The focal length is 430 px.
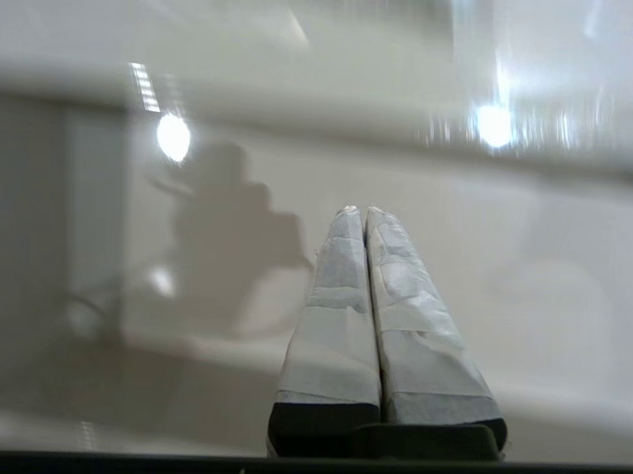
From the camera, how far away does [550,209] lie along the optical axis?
1.385 ft

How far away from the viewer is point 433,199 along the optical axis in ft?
1.405

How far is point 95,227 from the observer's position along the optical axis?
458 millimetres

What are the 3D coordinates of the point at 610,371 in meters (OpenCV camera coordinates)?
(0.310, 0.142, 0.439)

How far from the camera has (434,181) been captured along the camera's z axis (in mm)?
426

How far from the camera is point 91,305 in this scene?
0.476 metres

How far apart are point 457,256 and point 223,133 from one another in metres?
0.265

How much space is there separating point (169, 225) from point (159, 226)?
0.033 ft

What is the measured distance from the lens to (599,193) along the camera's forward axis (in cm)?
41.8

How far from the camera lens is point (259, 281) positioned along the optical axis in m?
0.455

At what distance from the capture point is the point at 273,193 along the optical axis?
0.436 metres

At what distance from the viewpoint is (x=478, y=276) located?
436mm

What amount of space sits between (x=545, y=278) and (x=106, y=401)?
44.0cm

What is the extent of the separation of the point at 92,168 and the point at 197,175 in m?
0.110

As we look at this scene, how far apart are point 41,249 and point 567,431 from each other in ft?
1.820

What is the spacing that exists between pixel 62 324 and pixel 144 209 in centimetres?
15.5

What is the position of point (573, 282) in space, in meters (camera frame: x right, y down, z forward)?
(0.263, 0.047, 0.429)

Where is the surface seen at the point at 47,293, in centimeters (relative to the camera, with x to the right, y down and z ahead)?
(-26.7, 5.7, 42.7)
